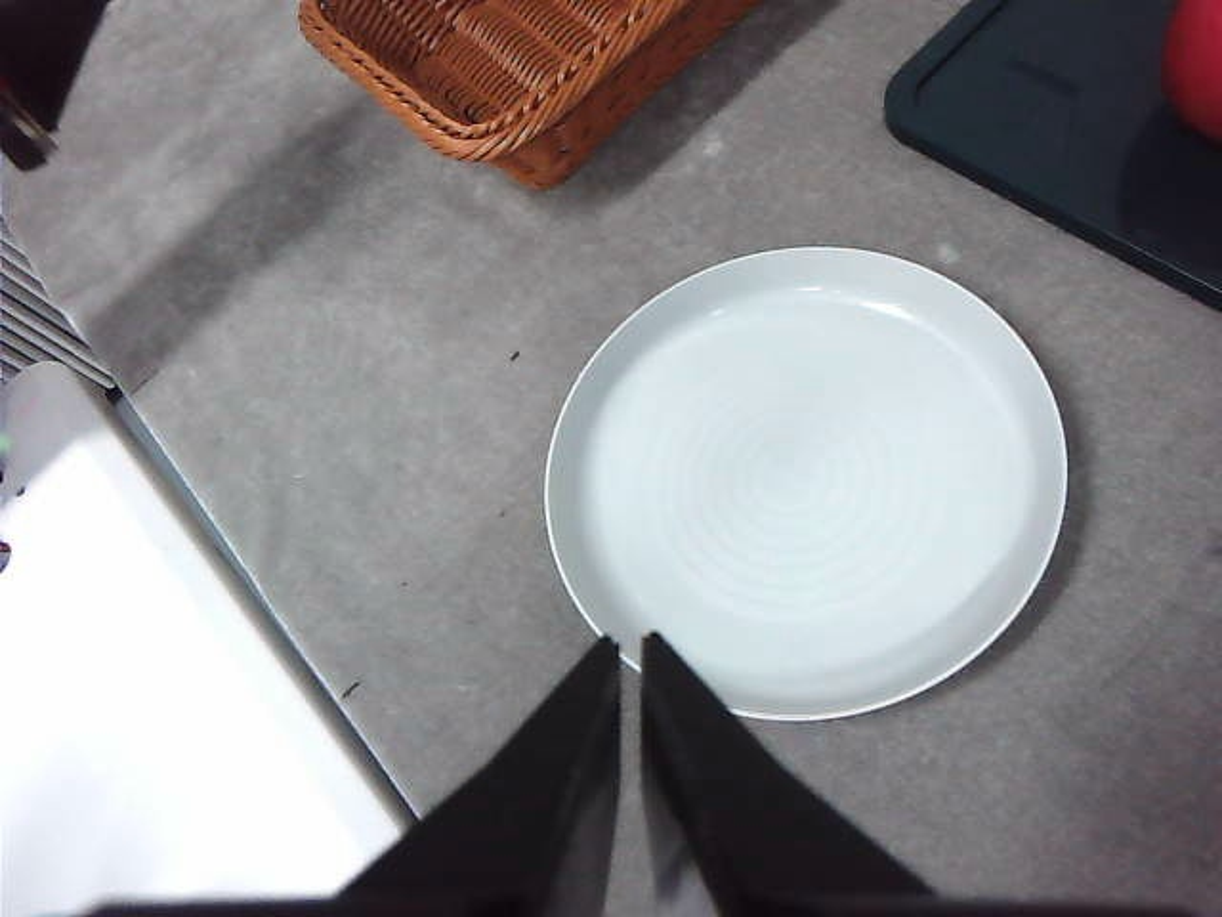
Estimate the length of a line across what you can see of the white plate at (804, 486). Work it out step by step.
True size ≈ 18.4 cm
Edge pixels: (581, 376), (1035, 582)
Size in pixels = √((1035 - 581)² + (582 - 376)²) = 499 px
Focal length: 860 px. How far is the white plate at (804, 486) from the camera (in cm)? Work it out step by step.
Distance from the camera = focal length · true size / size in pixels = 860 · 18.4 / 499 = 31.7 cm
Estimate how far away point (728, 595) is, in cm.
31.5
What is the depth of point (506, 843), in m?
0.07
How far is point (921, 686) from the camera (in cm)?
27.2
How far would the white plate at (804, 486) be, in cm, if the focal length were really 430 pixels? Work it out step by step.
Distance from the camera = focal length · true size / size in pixels = 430 · 18.4 / 499 = 15.9 cm
